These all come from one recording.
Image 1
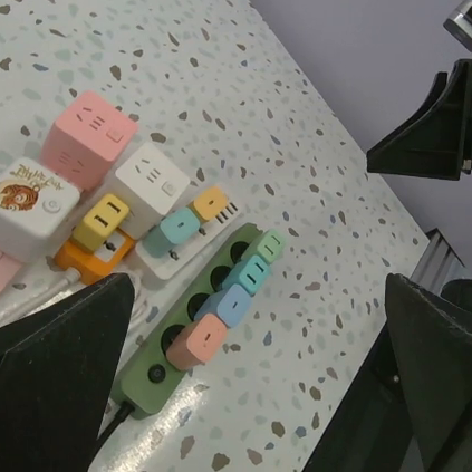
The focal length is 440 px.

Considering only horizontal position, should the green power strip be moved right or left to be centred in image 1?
Right.
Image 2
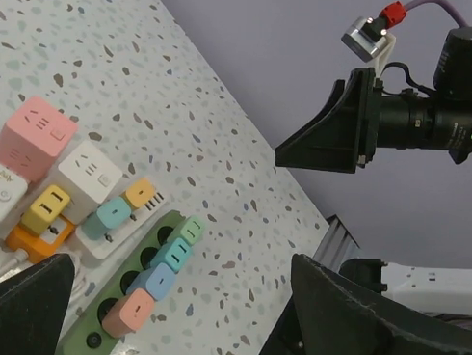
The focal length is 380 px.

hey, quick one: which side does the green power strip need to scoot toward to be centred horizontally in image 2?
Right.
